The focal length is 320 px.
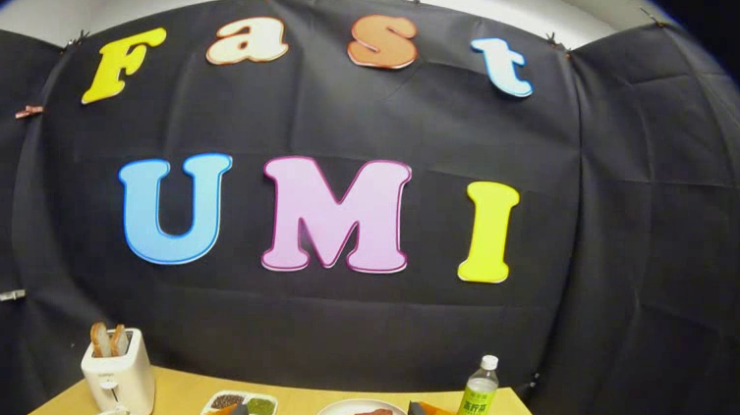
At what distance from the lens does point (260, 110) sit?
0.744m

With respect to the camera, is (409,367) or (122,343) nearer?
(122,343)

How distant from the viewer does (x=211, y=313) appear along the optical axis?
0.685 m

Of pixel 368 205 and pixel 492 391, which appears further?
pixel 368 205

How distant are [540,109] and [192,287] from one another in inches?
46.00

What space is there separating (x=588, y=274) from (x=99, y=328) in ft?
4.266

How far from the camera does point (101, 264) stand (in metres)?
0.639

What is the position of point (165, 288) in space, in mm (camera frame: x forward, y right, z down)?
(669, -515, 212)

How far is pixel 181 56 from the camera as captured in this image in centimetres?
71.9

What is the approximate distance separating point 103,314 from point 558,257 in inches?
54.19

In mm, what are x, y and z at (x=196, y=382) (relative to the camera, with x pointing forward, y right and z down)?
(606, -439, 486)

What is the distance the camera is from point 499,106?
2.824ft

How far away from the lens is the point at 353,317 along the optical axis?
743 mm

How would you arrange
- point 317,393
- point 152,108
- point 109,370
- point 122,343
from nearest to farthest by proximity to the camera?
point 109,370
point 122,343
point 317,393
point 152,108

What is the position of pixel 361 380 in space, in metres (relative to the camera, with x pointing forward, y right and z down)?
(0.732, -0.014, 0.517)

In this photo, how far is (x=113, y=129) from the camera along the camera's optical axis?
0.670m

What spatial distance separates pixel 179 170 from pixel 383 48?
0.662m

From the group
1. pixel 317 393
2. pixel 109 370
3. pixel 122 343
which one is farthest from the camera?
pixel 317 393

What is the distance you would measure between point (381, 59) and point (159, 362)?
114.5 cm

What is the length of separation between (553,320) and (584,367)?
0.212 meters

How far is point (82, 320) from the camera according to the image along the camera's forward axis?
1.996 feet

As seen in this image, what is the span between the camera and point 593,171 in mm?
861

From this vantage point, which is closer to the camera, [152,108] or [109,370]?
[109,370]
